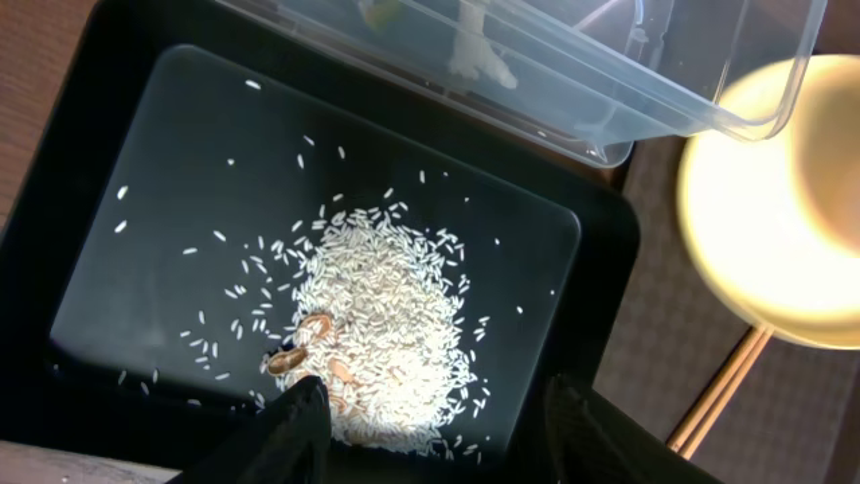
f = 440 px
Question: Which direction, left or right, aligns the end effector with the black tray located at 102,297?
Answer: Left.

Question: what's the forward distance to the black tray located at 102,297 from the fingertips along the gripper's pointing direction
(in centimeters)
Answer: 10 cm more.

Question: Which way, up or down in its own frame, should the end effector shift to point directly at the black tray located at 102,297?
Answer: It's down in the gripper's frame.

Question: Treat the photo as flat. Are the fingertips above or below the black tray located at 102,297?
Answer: The fingertips appear below the black tray located at 102,297 in the photo.

